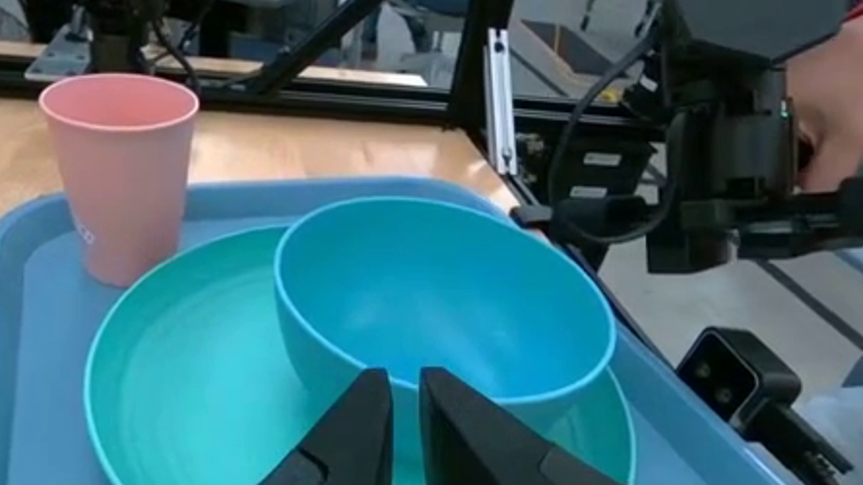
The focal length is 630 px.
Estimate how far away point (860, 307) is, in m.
2.25
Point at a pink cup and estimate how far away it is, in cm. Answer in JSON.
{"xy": [130, 165], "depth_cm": 32.5}
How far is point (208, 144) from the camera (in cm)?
56.7
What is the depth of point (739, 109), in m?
0.29
